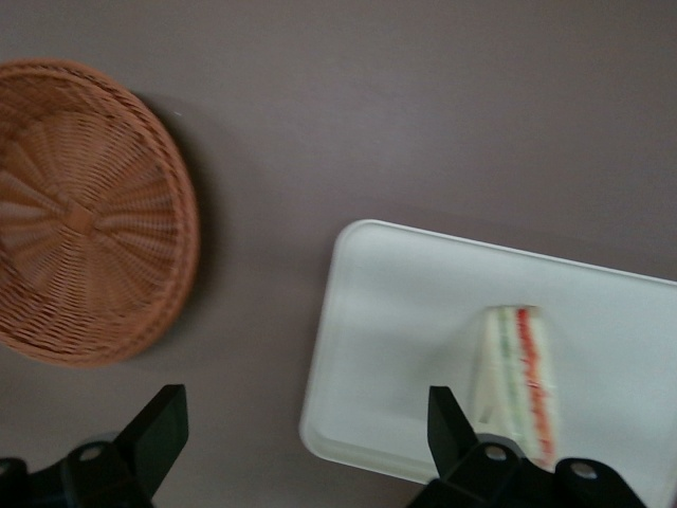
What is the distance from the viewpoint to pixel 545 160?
1.232ft

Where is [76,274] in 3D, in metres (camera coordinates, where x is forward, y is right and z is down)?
(0.440, -0.286, 0.016)

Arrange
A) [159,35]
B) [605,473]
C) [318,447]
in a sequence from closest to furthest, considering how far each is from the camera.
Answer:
[605,473] → [159,35] → [318,447]

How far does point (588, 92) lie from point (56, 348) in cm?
56.8

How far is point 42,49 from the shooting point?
0.41m

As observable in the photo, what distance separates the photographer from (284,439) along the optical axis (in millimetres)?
459

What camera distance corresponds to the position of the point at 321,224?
412 mm

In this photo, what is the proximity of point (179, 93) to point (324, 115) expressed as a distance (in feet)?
0.48

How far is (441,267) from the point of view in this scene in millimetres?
403

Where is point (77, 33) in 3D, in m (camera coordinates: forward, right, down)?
(0.408, -0.263, -0.226)

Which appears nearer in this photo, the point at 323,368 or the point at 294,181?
the point at 294,181

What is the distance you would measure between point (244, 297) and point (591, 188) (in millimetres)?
354

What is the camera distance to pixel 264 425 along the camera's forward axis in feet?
1.51

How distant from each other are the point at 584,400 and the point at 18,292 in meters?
0.60

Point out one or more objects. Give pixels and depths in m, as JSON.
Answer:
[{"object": "tray", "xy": [402, 318], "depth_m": 0.416}, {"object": "reddish-brown wicker basket", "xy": [85, 212], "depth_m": 0.425}, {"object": "sandwich", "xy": [516, 381], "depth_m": 0.351}]

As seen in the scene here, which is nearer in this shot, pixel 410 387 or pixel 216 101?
pixel 216 101

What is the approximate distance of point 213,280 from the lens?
435 mm

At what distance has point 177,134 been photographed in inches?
16.22
